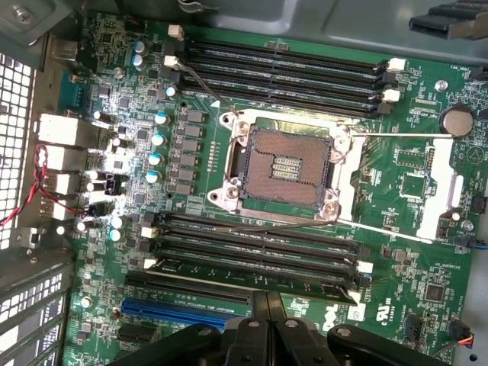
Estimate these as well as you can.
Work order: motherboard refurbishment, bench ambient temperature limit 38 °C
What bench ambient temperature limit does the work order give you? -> 38 °C
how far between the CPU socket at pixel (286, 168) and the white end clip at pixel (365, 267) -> about 8.6 centimeters
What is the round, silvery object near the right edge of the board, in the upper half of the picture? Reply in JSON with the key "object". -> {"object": "coin cell battery"}
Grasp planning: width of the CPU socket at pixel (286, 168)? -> about 5.9 centimeters
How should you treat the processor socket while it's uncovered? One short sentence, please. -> Keep the gripper off its exposed contacts, since they are easily damaged.
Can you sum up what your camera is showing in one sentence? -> I'm looking down at a green computer motherboard inside a metal case, with an open processor socket in the middle, banks of black memory slots on two sides of it, and a dark gripper at the bottom edge.
